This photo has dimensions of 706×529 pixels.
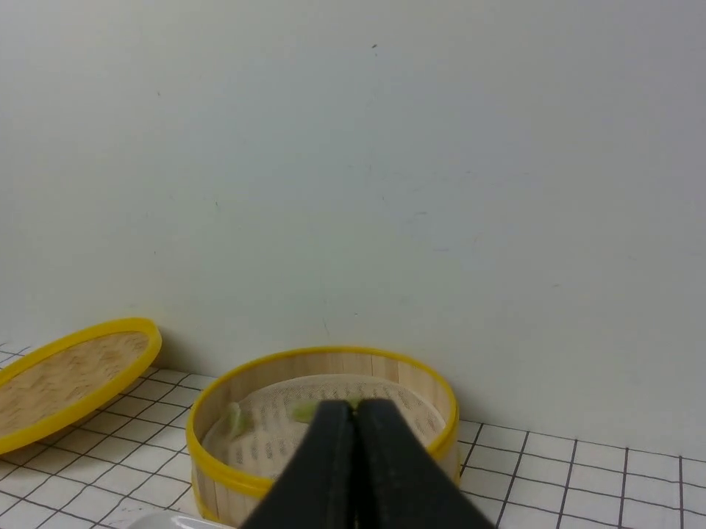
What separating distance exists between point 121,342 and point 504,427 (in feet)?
1.60

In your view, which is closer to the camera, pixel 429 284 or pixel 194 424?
pixel 194 424

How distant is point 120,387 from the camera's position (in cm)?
70.0

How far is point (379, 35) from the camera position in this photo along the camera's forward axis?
63.4 cm

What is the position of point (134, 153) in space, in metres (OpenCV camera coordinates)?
(-0.266, -0.134, 0.807)

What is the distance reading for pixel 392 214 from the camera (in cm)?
69.0

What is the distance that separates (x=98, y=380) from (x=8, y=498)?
7.14 inches

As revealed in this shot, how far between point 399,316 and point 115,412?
36.4cm

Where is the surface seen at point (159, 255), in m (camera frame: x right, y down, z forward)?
(-0.246, -0.012, 0.843)

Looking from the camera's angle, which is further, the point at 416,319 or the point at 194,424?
the point at 416,319

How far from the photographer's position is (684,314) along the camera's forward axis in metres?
0.60

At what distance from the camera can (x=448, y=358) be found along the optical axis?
2.355 ft

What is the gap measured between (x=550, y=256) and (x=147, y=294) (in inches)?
20.42

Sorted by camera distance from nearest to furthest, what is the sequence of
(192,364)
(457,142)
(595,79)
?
(595,79) → (457,142) → (192,364)

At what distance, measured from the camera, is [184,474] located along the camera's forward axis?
663mm

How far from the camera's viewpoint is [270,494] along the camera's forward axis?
8.4cm

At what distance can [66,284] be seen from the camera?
36.89 inches

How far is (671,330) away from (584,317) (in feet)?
0.24

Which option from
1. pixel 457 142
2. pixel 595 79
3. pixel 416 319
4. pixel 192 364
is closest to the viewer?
pixel 595 79

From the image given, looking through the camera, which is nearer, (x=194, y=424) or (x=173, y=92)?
(x=194, y=424)

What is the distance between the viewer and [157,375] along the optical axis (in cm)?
88.0

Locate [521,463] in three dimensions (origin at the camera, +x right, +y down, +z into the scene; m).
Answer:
(0.163, 0.192, 0.647)

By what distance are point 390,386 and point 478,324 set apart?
12.2 centimetres
